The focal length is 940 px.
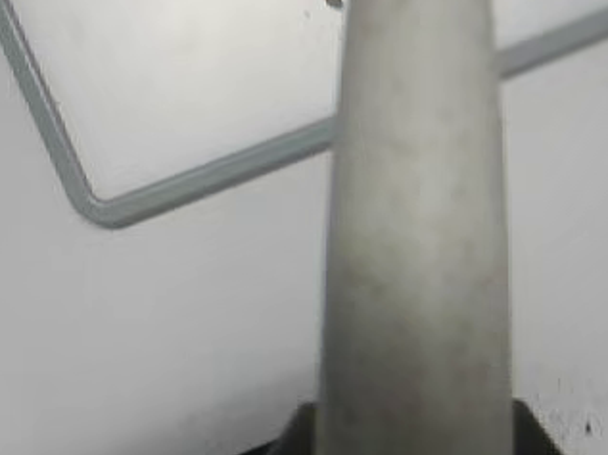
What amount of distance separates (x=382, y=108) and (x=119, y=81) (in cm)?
25.2

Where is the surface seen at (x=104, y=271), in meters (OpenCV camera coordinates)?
(-0.068, 0.015, 0.334)

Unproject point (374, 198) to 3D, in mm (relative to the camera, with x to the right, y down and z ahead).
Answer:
(6, -3, 85)

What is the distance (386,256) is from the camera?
8.4 centimetres

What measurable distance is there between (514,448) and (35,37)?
10.52 inches

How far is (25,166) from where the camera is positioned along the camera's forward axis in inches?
13.11

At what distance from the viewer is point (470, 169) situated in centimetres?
8.6

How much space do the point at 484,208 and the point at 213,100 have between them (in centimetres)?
24.9

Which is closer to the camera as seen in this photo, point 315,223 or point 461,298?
point 461,298

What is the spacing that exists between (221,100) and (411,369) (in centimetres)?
25.4

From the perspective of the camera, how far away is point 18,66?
0.328 m

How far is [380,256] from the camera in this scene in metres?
0.084

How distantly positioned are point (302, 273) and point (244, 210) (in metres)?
0.030

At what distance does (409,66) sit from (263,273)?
250mm

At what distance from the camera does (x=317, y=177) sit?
0.334 metres

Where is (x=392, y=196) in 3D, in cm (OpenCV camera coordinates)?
(0.8, -0.3, 8.5)

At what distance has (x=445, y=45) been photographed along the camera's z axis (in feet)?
0.287

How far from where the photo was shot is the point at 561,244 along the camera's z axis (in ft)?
1.092

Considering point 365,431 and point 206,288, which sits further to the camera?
point 206,288

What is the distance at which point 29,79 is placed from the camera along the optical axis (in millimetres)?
328
